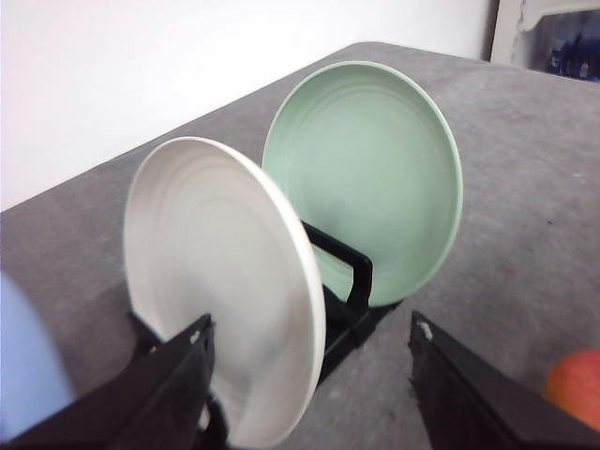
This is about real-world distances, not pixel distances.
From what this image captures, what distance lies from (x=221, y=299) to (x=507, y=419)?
255 mm

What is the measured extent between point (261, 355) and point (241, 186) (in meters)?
0.115

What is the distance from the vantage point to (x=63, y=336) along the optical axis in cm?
39.1

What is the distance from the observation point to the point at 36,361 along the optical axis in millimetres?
166

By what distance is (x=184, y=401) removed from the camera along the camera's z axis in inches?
3.91

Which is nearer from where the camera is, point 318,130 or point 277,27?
point 318,130

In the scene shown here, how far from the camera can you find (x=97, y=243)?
0.491m

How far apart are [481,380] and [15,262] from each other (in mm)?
538

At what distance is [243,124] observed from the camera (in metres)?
0.695

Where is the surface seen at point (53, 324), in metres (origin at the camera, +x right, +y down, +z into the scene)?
(-0.243, 0.094, 0.402)

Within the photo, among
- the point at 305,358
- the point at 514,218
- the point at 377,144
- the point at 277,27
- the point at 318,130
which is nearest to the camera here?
the point at 305,358

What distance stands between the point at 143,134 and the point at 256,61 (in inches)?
9.66

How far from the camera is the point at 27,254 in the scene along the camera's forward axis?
490 mm

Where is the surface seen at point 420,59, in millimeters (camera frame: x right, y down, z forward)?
(217, -332, 860)

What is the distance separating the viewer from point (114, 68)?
0.599 meters

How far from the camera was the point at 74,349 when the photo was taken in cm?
38.0

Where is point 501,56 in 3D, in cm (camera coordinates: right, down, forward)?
(61.1, -54.3, 138.6)

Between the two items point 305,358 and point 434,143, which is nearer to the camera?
point 305,358

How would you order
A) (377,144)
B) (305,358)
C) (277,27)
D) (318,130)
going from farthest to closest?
(277,27) > (318,130) > (377,144) > (305,358)

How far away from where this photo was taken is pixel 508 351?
34.9 centimetres

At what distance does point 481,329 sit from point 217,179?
25.4cm

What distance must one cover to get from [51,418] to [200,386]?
39mm

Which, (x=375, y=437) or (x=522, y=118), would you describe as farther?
(x=522, y=118)
